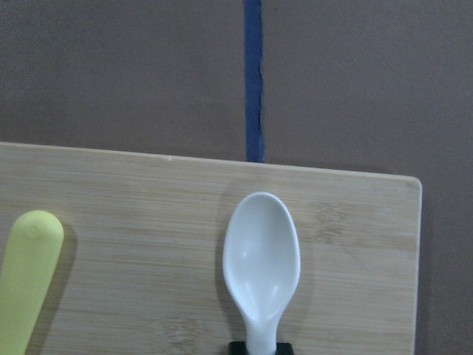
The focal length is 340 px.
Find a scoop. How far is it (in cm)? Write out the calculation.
Position in the image: (261, 254)
Endpoints: (223, 273), (299, 273)
Span in the image = 299 - 223 = 76 px
Real span ≈ 3.2 cm
Distance = focal length · real span / span in the image = 340 · 3.2 / 76 = 14.3 cm
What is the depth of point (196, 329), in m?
0.154
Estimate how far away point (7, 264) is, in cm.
14.7
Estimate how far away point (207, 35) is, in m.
0.180
